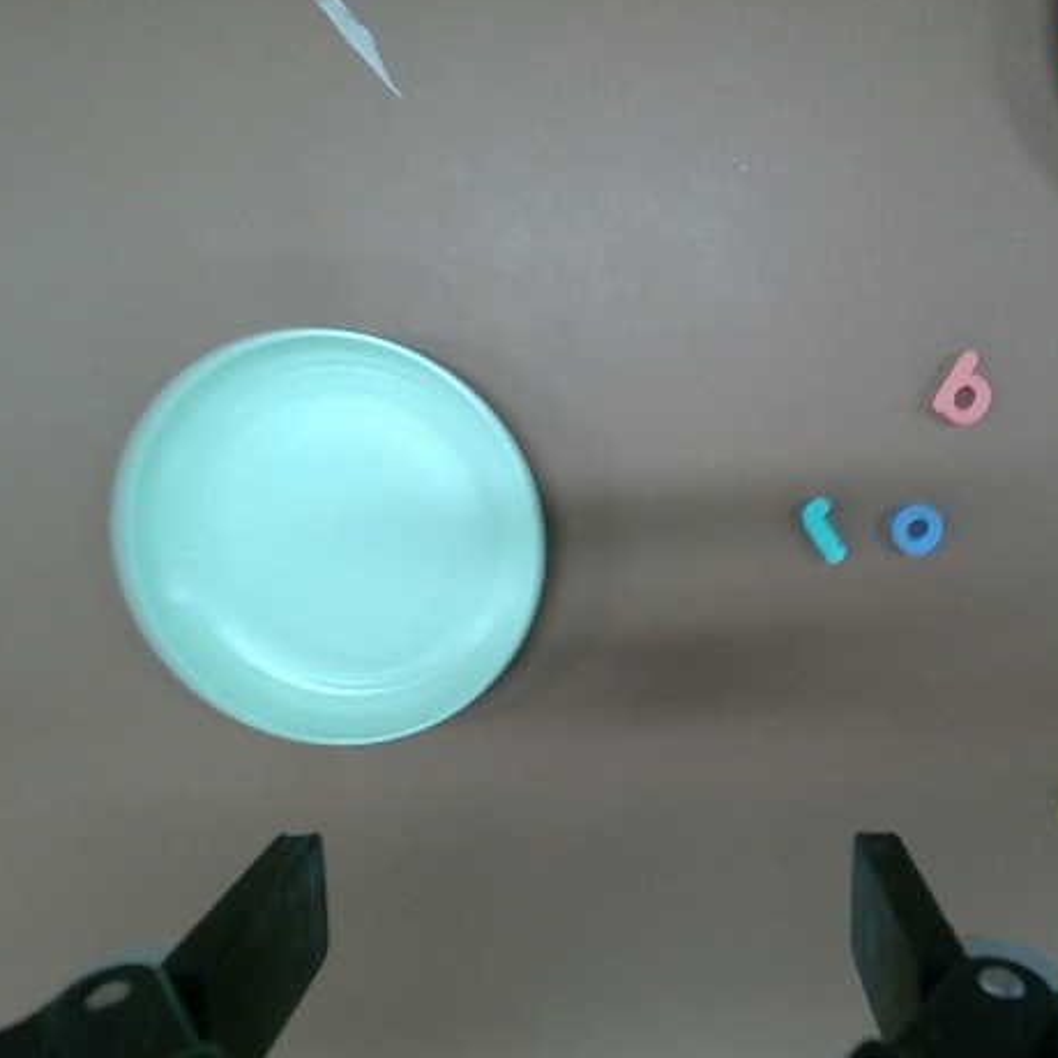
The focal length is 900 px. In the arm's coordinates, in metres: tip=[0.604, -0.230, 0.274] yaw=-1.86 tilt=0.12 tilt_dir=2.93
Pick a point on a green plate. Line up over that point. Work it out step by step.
Green plate: pixel (330, 515)
Spot straight below the gripper: (621, 525)
Gap right in the picture ≈ -0.141 m
Gap up in the picture ≈ 0.010 m
Picture right, in the arm's axes = (cos(yaw), sin(yaw)) = (cos(-1.86), sin(-1.86)) = (-0.285, -0.958)
Picture up, in the arm's axes = (-sin(yaw), cos(yaw)) = (0.958, -0.285)
Move = gap right × picture right + gap up × picture up = -0.141 × (-0.285, -0.958) + 0.010 × (0.958, -0.285) = (0.050, 0.132) m
Target = tip + move = (0.604, -0.230) + (0.050, 0.132) = (0.654, -0.098) m
Distance to move = √(0.050² + 0.132²) = 0.141 m
Lined up to begin with (within 0.02 m)? 0.141 ≥ 0.02, so no
